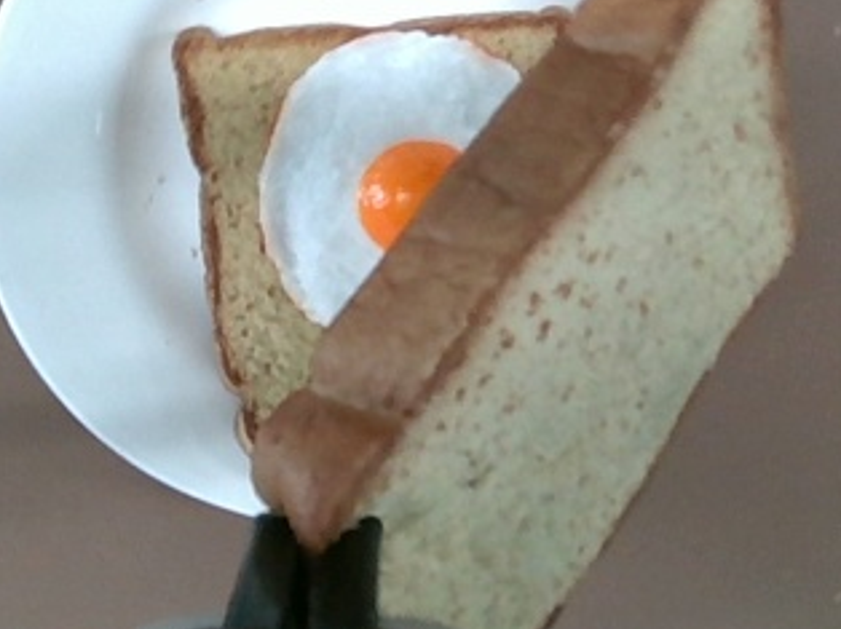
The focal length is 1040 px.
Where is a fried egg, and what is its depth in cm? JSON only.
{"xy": [389, 180], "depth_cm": 28.4}
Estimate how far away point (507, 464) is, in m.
0.171
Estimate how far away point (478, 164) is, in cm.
16.7
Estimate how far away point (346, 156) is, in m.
0.290
